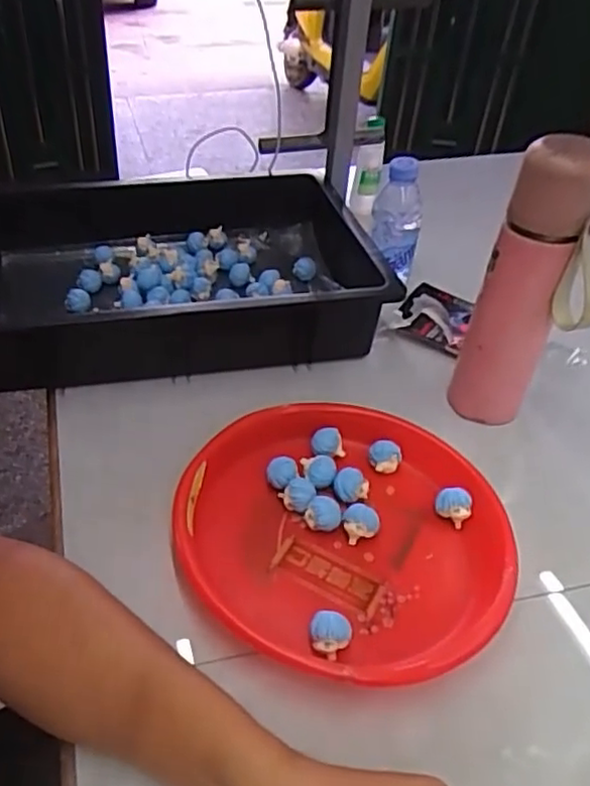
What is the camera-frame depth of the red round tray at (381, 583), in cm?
51.9
